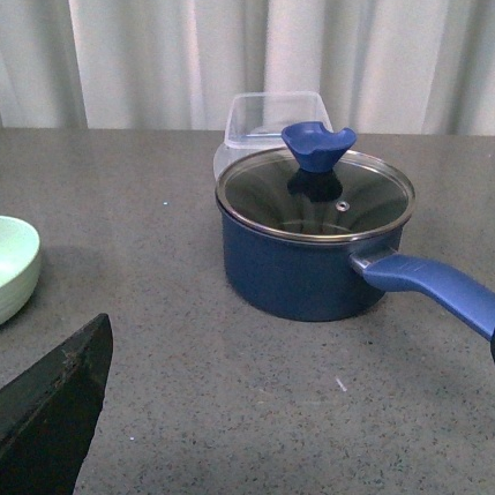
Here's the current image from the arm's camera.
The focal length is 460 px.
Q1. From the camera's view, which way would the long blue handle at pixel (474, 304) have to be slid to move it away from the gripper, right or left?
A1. right

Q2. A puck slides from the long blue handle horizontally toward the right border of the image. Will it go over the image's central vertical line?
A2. no

